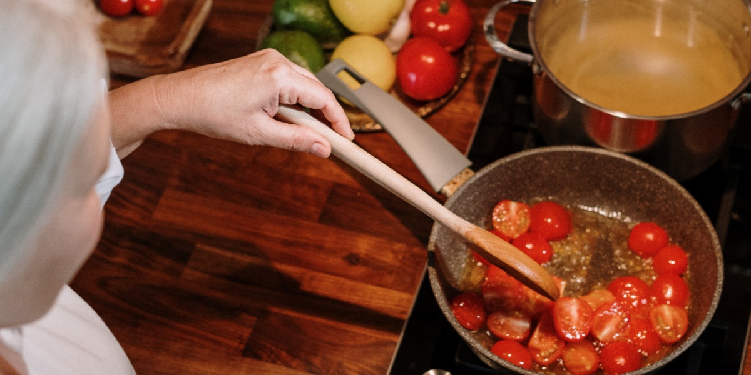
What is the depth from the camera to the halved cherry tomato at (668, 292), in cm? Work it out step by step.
Edges: (650, 290), (689, 290)
Actual size parallel to the image plane ≈ 4.2 cm
Size in pixels = 689 − 650 = 39 px
Focal length ≈ 560 px
Distance = focal length × actual size ÷ size in pixels = 560 × 4.2 ÷ 39 = 60.3 cm
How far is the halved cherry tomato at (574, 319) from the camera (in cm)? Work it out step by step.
Edges: (572, 297), (572, 342)
Actual size parallel to the image plane ≈ 4.7 cm
Size in pixels = 342 − 297 = 45 px
Distance = focal length × actual size ÷ size in pixels = 560 × 4.7 ÷ 45 = 58.5 cm
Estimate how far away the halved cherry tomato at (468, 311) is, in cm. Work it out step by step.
Edges: (469, 292), (469, 329)
Actual size parallel to the image plane ≈ 4.2 cm
Size in pixels = 329 − 292 = 37 px
Distance = focal length × actual size ÷ size in pixels = 560 × 4.2 ÷ 37 = 63.6 cm
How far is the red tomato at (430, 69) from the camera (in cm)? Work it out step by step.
Edges: (426, 37), (426, 100)
Actual size parallel to the image plane ≈ 9.1 cm
Size in pixels = 100 − 37 = 63 px
Distance = focal length × actual size ÷ size in pixels = 560 × 9.1 ÷ 63 = 80.9 cm
